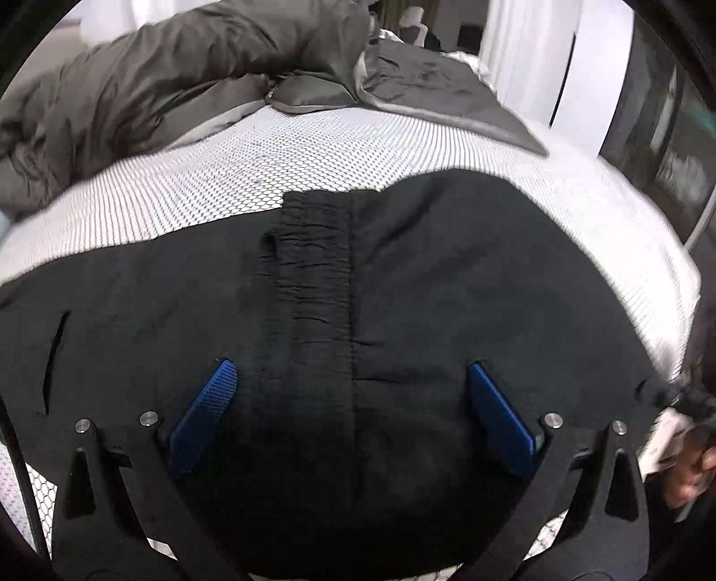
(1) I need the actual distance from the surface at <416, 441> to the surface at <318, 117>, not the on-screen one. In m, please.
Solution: It's about 0.598 metres.
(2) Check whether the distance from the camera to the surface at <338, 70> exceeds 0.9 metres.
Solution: No
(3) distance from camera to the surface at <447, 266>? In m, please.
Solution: I'd say 0.174 metres.
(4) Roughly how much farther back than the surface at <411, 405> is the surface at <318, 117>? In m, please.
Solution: Around 0.389 metres, I think.
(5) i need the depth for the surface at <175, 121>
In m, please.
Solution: It's about 0.414 metres away.
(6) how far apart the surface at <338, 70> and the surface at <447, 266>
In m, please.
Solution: roughly 0.670 metres
